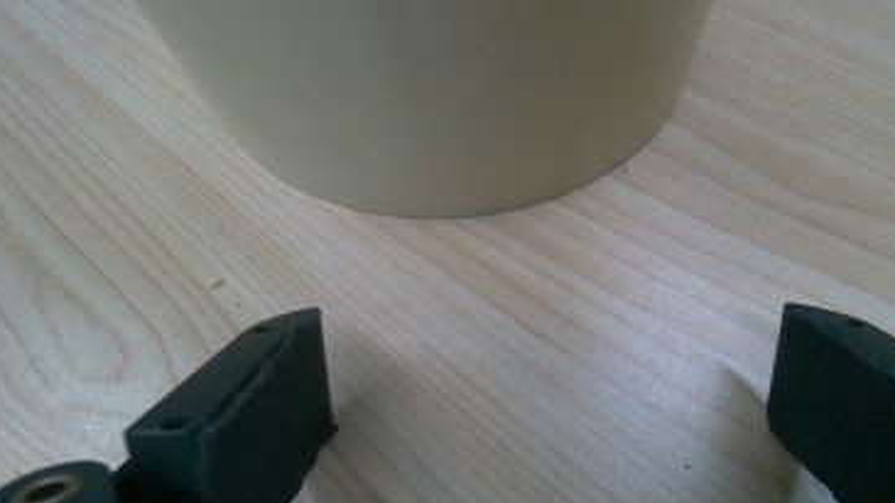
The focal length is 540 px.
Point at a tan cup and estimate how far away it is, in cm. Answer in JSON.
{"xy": [420, 106], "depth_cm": 9.3}
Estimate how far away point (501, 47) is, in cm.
8.5
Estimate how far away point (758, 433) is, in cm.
9.8
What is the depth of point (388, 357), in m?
0.105
